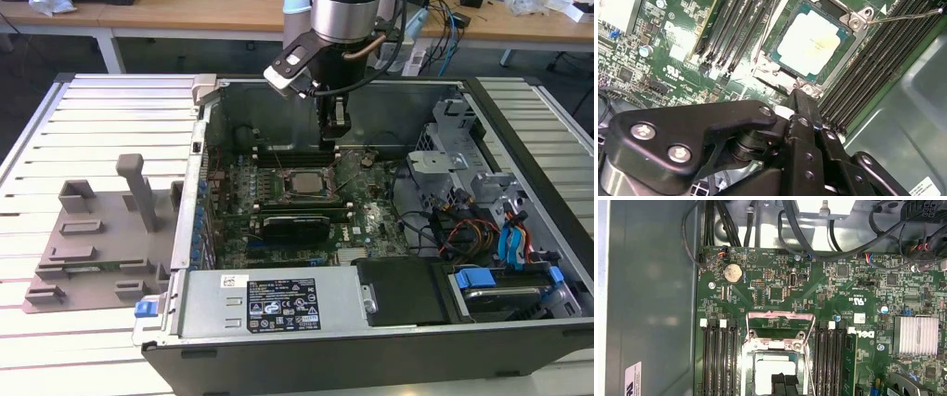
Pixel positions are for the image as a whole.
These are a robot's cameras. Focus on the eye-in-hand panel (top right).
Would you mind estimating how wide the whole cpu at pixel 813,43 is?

around 57 millimetres

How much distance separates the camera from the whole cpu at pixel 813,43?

around 216 millimetres

